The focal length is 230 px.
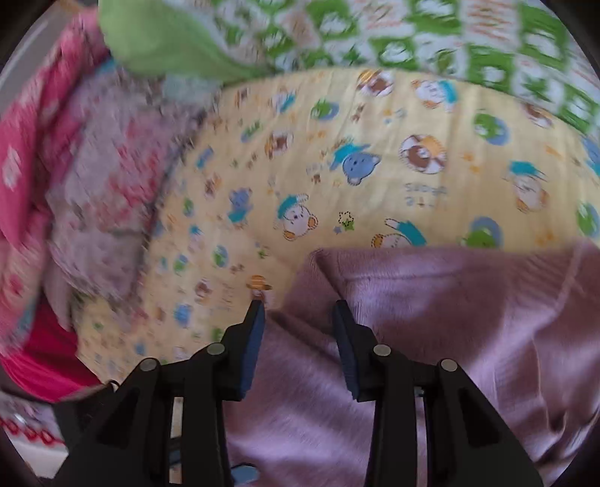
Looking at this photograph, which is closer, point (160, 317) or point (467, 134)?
point (467, 134)

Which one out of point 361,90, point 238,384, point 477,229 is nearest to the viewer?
point 238,384

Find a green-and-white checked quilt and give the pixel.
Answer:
[431, 33]

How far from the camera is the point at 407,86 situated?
0.126m

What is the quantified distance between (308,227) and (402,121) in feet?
0.331

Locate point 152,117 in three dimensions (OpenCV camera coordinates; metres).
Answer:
(-0.239, -0.215, 0.280)

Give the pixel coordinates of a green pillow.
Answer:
(164, 41)

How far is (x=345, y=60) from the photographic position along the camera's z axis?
0.499 ft

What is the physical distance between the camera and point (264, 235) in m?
0.180

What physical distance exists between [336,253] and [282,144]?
11.5cm

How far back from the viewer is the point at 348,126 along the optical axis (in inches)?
5.97

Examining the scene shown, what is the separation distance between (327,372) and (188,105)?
0.405 metres

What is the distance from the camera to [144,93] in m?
0.269

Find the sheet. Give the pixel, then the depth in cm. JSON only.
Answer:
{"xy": [337, 168], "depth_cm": 15.2}

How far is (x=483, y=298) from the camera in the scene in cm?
8.0

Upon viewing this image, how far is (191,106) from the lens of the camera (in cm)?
29.8

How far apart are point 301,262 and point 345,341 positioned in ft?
0.249

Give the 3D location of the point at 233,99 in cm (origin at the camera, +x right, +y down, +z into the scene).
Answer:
(-8.6, -19.7, 25.2)

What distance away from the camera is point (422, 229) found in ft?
0.384
